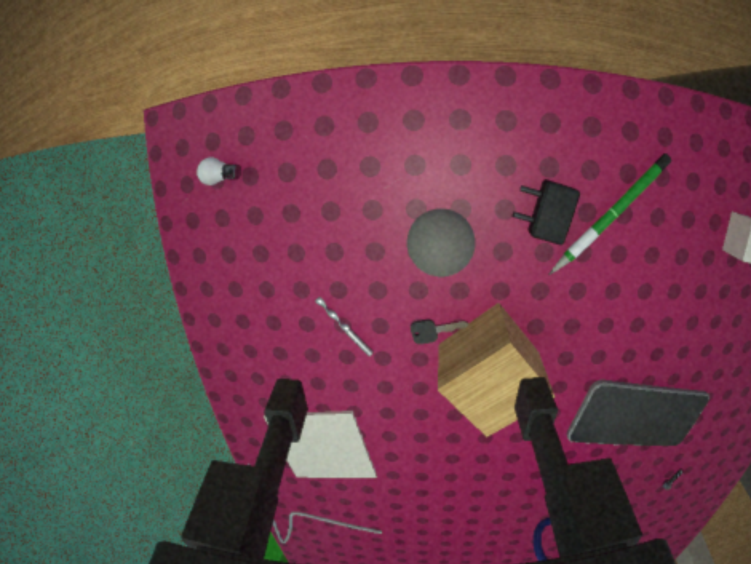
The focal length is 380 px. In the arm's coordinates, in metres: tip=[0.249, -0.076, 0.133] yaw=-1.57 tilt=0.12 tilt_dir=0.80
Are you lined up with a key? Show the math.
Key: at (432, 329)
Where the gripper would land: (427, 266)
Offset right in the image ≈ 0.004 m
Offset up in the image ≈ -0.067 m
Image right, in the arm's axes = (cos(yaw), sin(yaw)) = (cos(-1.57), sin(-1.57)) = (0.001, -1.000)
Image up, in the arm's axes = (-sin(yaw), cos(yaw)) = (1.000, 0.001)
Move = offset right * image right + offset up * image up = 0.004 * (0.001, -1.000) + (-0.067) * (1.000, 0.001) = (-0.067, -0.004) m
Target = tip + move = (0.249, -0.076) + (-0.067, -0.004) = (0.182, -0.080) m
Distance to move = sqrt((-0.067)^2 + (-0.004)^2) = 0.067 m
Lined up (within 0.02 m)? 0.067 >= 0.02, so no
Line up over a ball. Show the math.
Ball: at (441, 242)
Where the gripper would land: (427, 266)
Offset right in the image ≈ 0.009 m
Offset up in the image ≈ 0.017 m
Image right, in the arm's axes = (cos(yaw), sin(yaw)) = (cos(-1.57), sin(-1.57)) = (0.001, -1.000)
Image up, in the arm's axes = (-sin(yaw), cos(yaw)) = (1.000, 0.001)
Move = offset right * image right + offset up * image up = 0.009 * (0.001, -1.000) + 0.017 * (1.000, 0.001) = (0.017, -0.009) m
Target = tip + move = (0.249, -0.076) + (0.017, -0.009) = (0.266, -0.085) m
Distance to move = sqrt(0.017^2 + (-0.009)^2) = 0.019 m
Already lined up (within 0.02 m)? 0.019 < 0.02, so yes
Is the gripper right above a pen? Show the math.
Pen: at (614, 211)
Where the gripper would land: (427, 266)
Offset right in the image ≈ 0.135 m
Offset up in the image ≈ 0.035 m
Image right, in the arm's axes = (cos(yaw), sin(yaw)) = (cos(-1.57), sin(-1.57)) = (0.001, -1.000)
Image up, in the arm's axes = (-sin(yaw), cos(yaw)) = (1.000, 0.001)
Move = offset right * image right + offset up * image up = 0.135 * (0.001, -1.000) + 0.035 * (1.000, 0.001) = (0.035, -0.135) m
Target = tip + move = (0.249, -0.076) + (0.035, -0.135) = (0.284, -0.211) m
Distance to move = sqrt(0.035^2 + (-0.135)^2) = 0.139 m
Lined up (within 0.02 m)? 0.139 >= 0.02, so no
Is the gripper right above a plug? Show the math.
Plug: at (550, 211)
Where the gripper would land: (427, 266)
Offset right in the image ≈ 0.083 m
Offset up in the image ≈ 0.033 m
Image right, in the arm's axes = (cos(yaw), sin(yaw)) = (cos(-1.57), sin(-1.57)) = (0.001, -1.000)
Image up, in the arm's axes = (-sin(yaw), cos(yaw)) = (1.000, 0.001)
Move = offset right * image right + offset up * image up = 0.083 * (0.001, -1.000) + 0.033 * (1.000, 0.001) = (0.033, -0.083) m
Target = tip + move = (0.249, -0.076) + (0.033, -0.083) = (0.282, -0.159) m
Distance to move = sqrt(0.033^2 + (-0.083)^2) = 0.089 m
Lined up (within 0.02 m)? 0.089 >= 0.02, so no
